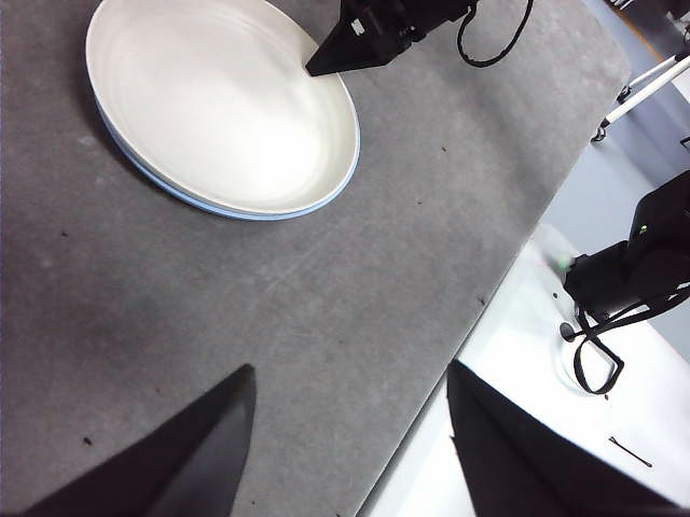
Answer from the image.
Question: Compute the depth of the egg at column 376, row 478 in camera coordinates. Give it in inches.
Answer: not in frame

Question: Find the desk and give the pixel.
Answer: column 271, row 313

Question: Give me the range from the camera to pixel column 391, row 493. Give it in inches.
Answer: 13.2 inches

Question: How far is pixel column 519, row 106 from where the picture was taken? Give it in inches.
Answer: 23.3 inches

